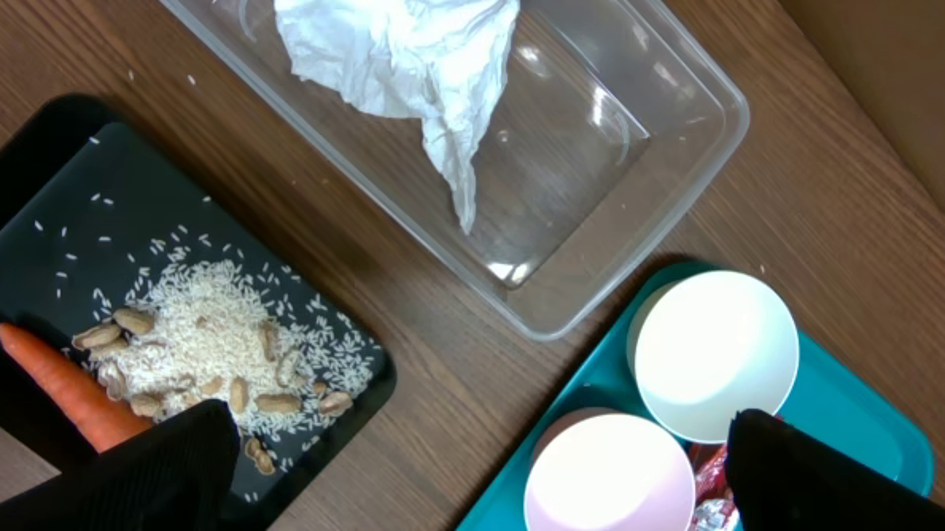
Operator: If the camera had to dodge the carrot at pixel (x=105, y=420), which way should it dodge, right or left?
Robot: Right.
Operator: Suppose the image is mirrored so that its left and right trade places. Is the black tray at pixel (x=77, y=156) then on the right or left side?
Robot: Right.
Operator: Should a rope on the black tray at pixel (x=77, y=156) be pulled rightwards to centre it in the frame?
Robot: Yes.
